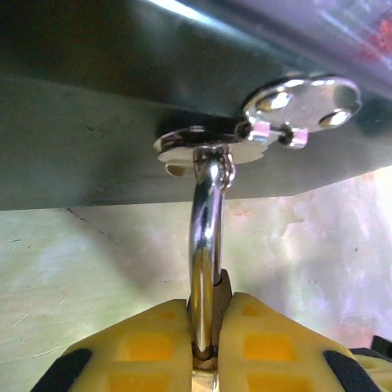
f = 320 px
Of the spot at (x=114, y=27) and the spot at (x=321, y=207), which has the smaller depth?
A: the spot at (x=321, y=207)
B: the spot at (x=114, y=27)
B: the spot at (x=114, y=27)
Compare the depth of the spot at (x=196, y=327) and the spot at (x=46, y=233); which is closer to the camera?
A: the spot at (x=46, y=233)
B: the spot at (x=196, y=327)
B: the spot at (x=196, y=327)
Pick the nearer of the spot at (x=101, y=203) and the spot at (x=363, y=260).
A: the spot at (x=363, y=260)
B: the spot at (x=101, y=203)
B: the spot at (x=101, y=203)
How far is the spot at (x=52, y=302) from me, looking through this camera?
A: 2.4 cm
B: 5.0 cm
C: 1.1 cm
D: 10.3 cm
D: 10.3 cm
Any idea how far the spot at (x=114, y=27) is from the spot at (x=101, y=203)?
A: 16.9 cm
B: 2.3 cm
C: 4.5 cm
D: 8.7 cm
D: 8.7 cm
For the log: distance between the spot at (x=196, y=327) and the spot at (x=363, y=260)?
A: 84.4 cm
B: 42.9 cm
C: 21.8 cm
C: 21.8 cm
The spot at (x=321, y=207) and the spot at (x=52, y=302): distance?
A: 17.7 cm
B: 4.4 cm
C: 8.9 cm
A: 17.7 cm
